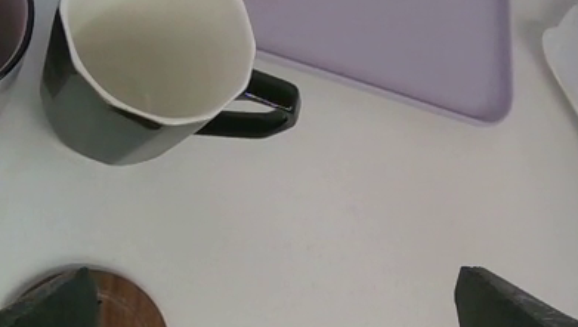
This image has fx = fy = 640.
**Quick one: the spot at (291,312) or the spot at (105,135), which is farther out from the camera?**
spot at (291,312)

**What's the range from the camera to the spot at (136,225)? Answer in cm. No need to be exact. Digits only.**
35

**Can you estimate how far the spot at (136,225) is from the spot at (105,135)? Answer in cm. No need to be exact. Digits only.**
9

**Where along the depth axis is the spot at (411,215), counting from the camera? Answer in cm. No need to be exact. Digits only.**
45

**Please compute the straight-line distance between the spot at (192,54) and the spot at (27,307). Answer in cm. No need to be exact. Digits only.**
21

**What's the z-distance of the spot at (192,54) from the camera? Answer in cm. No need to be exact. Digits only.**
31

